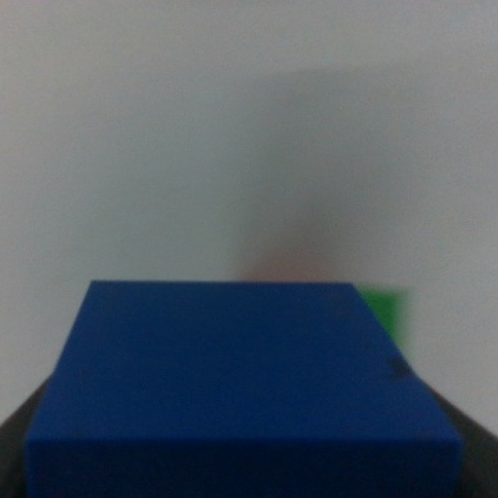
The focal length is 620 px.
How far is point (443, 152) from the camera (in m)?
0.304
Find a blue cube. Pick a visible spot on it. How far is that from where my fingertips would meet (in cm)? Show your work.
Where the fingertips would meet: pixel (231, 402), depth ≈ 11.9 cm
Blue cube: pixel (234, 389), depth ≈ 10.5 cm
Forward = object depth − fingertip depth = 10.5 − 11.9 = -1.4 cm
Right of the fingertips ≈ 0.0 cm
Down from the fingertips ≈ -0.6 cm
Total distance = √(forward² + right² + down²) = √((-1.4)² + 0.0² + (-0.6)²) = 1.5 cm
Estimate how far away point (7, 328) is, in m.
0.303
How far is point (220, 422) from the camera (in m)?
0.095
